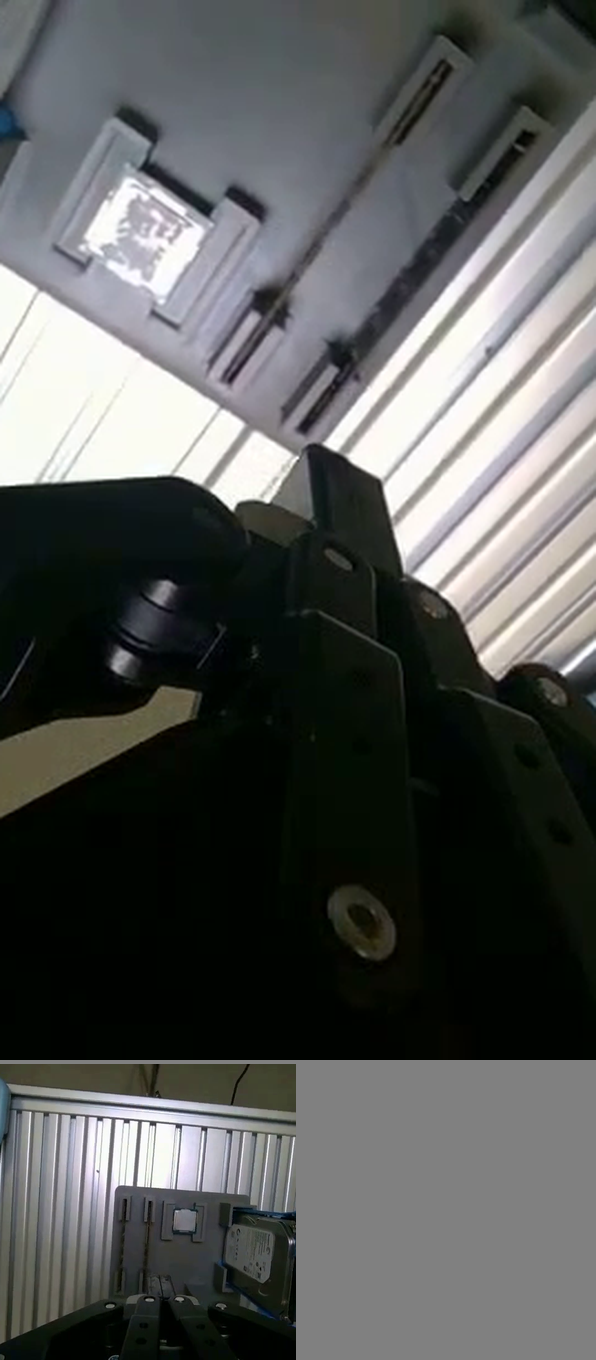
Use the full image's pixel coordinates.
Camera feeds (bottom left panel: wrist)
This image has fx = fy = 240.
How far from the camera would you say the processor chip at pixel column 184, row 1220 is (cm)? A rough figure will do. about 36 cm
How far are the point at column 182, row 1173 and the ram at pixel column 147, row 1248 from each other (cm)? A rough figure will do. about 12 cm
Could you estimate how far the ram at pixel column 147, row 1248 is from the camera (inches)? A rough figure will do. about 14 in
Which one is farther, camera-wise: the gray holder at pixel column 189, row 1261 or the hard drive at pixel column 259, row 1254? the gray holder
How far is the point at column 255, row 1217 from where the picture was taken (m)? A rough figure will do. about 0.30 m
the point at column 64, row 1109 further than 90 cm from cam no
